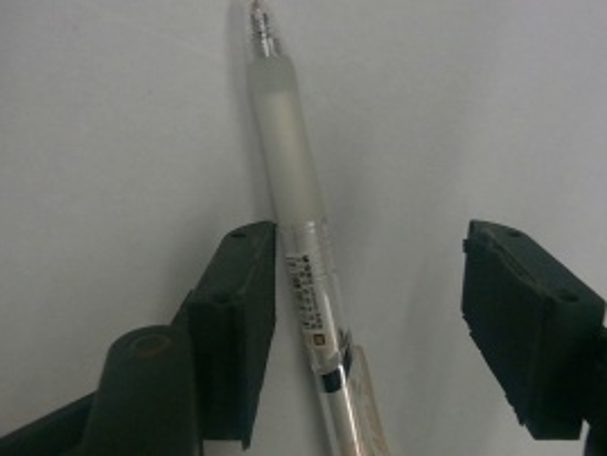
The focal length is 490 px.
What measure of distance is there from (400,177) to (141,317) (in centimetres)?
7.6

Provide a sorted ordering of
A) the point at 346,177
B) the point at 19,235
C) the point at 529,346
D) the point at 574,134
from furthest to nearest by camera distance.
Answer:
the point at 574,134, the point at 346,177, the point at 19,235, the point at 529,346

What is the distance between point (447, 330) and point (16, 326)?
0.110m

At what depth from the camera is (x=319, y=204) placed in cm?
11.8

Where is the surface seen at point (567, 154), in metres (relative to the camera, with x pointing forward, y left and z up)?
(0.152, -0.084, 0.023)

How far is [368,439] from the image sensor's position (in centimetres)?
12.6

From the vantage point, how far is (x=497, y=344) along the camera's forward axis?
0.278ft

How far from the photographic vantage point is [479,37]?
13.9cm

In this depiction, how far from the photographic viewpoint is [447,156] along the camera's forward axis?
0.138 meters

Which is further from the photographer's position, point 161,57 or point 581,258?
point 581,258

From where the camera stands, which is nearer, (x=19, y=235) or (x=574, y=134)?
(x=19, y=235)

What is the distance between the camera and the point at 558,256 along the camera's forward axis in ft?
0.502

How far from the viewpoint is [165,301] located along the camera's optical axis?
118mm

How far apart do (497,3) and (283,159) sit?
0.082 m

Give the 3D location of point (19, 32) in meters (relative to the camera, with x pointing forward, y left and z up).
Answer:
(0.106, 0.060, 0.041)

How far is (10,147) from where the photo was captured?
0.107m
